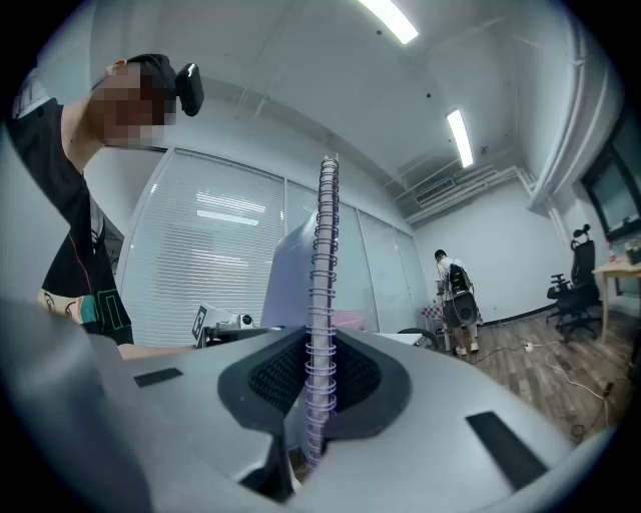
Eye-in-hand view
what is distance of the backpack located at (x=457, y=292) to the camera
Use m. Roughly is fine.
1.76 meters
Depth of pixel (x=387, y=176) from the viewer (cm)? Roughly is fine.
281 centimeters
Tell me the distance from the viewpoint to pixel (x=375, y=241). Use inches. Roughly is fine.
82 inches
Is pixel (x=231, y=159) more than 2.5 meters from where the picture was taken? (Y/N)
N
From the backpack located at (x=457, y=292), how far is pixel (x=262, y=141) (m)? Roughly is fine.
3.24 meters
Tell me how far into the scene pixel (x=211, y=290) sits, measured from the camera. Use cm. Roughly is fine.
79 centimeters
